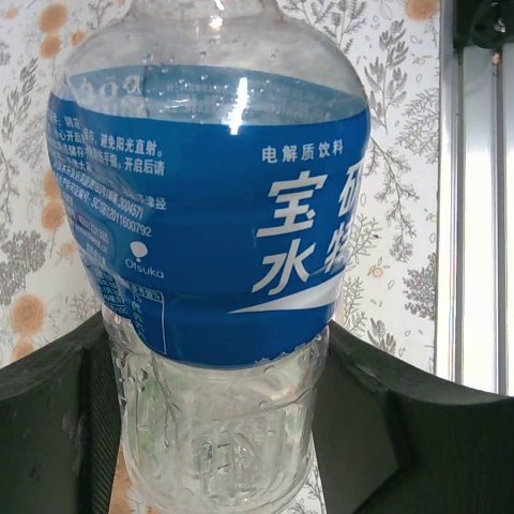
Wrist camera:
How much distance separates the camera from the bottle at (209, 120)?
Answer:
Approximately 0.06 meters
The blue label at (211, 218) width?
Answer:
Approximately 0.05 meters
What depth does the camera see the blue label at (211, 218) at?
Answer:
Approximately 0.06 meters
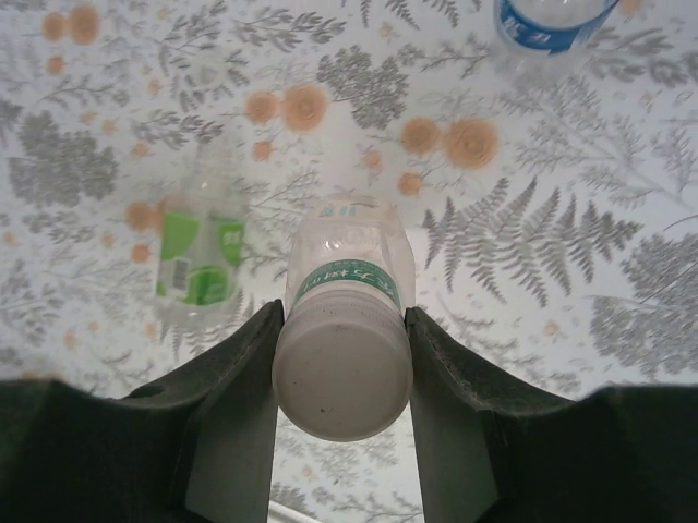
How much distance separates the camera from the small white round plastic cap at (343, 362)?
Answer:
Approximately 0.11 meters
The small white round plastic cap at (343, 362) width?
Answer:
Approximately 0.04 meters
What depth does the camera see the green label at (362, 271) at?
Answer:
Approximately 0.14 meters
